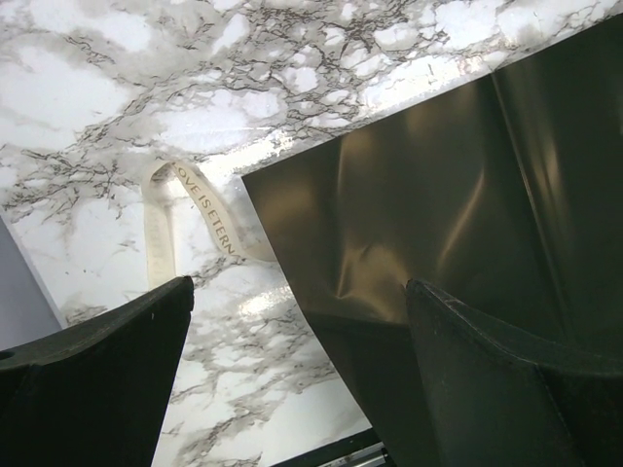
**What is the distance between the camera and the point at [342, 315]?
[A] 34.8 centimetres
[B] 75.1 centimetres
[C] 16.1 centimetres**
A

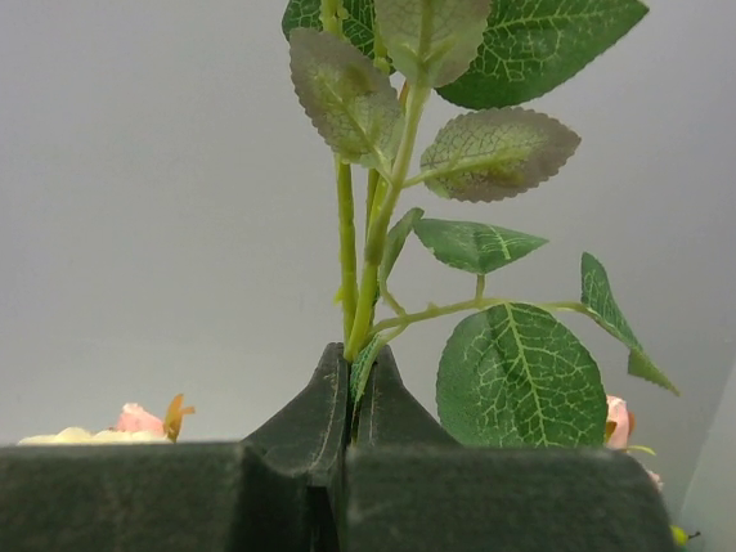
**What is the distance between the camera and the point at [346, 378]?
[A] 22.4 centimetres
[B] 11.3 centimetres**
B

